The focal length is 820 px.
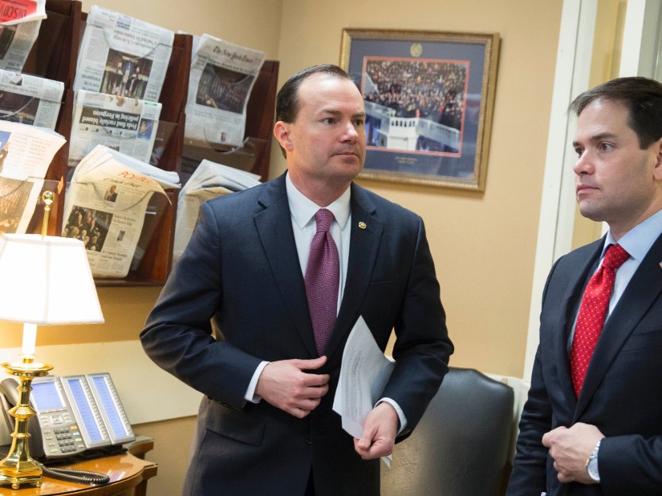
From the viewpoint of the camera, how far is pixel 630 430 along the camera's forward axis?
1439 mm

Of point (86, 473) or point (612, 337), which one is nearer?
point (612, 337)

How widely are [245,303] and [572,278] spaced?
73 cm

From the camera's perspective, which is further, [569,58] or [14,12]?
[569,58]

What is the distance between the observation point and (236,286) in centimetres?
190

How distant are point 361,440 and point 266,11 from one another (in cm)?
209

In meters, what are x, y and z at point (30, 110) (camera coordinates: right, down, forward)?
(-0.85, -0.39, 2.38)

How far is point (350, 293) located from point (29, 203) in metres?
1.05

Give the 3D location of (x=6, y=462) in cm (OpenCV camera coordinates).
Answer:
(-86, 57, 222)

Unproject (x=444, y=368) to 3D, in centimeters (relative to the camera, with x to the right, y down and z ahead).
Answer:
(28, 29, 199)

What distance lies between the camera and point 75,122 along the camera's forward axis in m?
2.51

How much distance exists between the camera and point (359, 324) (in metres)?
1.79

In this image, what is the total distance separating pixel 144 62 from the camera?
2.71 meters

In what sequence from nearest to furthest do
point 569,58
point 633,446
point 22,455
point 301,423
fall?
point 633,446
point 301,423
point 22,455
point 569,58

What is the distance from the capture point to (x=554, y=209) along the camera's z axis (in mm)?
2829

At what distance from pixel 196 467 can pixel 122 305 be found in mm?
1086

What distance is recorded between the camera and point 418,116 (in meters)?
3.12

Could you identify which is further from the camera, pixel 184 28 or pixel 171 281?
pixel 184 28

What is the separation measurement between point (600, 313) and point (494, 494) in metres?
1.36

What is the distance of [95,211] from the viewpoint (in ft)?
8.51

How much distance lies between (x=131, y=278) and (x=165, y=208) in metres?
0.26

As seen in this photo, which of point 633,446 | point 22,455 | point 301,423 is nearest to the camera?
point 633,446

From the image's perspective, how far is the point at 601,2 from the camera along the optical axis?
8.86 ft
